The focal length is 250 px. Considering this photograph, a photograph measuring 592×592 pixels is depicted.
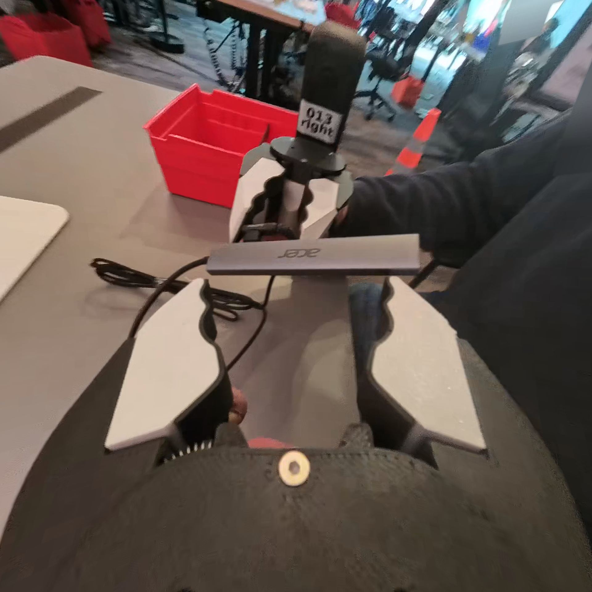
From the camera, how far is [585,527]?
0.197m

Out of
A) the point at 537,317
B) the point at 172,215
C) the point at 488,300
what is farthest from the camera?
the point at 172,215

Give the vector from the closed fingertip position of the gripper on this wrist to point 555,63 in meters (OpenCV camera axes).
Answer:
(0.514, -0.450, 0.350)

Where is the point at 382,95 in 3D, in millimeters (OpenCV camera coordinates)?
(1330, -3078, 3806)

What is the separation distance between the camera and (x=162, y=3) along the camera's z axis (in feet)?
8.526

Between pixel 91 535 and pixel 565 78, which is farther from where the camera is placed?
pixel 565 78

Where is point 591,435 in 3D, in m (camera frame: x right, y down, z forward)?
(0.227, 0.108, 0.191)

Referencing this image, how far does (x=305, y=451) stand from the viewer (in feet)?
0.169

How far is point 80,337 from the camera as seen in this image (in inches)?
10.44

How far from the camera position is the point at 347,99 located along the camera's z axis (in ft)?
0.690

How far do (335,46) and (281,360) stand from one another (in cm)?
29.1

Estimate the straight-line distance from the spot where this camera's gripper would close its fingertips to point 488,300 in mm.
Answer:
262

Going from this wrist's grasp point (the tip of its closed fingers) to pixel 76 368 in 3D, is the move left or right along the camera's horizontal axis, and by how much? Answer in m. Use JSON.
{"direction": "left", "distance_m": 0.220}

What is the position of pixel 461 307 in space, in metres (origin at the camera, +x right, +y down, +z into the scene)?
(0.208, 0.014, 0.312)

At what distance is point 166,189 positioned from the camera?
0.430 m

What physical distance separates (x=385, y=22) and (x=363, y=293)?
4194 mm

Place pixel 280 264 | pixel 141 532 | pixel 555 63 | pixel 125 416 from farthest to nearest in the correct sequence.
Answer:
pixel 555 63 > pixel 280 264 > pixel 125 416 > pixel 141 532

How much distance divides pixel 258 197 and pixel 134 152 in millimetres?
448

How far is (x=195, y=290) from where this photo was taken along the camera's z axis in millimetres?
110

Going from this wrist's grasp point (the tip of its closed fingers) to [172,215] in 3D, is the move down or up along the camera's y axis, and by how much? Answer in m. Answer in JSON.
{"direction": "up", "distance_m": 0.119}

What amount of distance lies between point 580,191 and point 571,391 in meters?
0.192

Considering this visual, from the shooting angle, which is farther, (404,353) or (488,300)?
(488,300)

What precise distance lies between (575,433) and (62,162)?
2.385 ft

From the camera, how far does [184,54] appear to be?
286.7 centimetres

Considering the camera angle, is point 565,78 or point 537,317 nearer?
point 537,317

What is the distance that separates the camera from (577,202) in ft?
0.794
